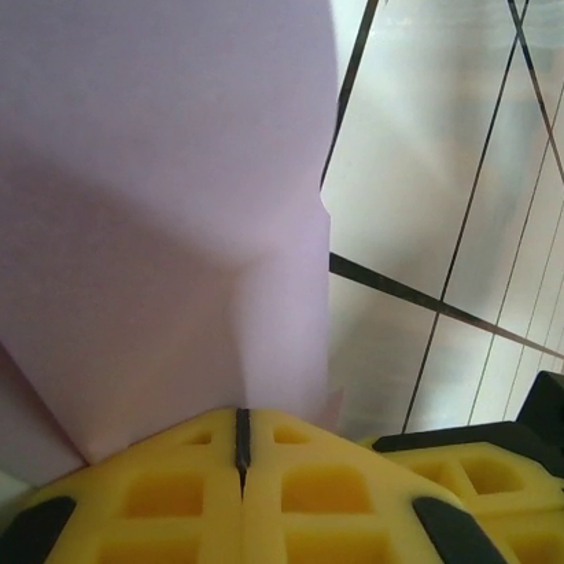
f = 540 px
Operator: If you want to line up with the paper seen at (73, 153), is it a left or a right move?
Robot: left
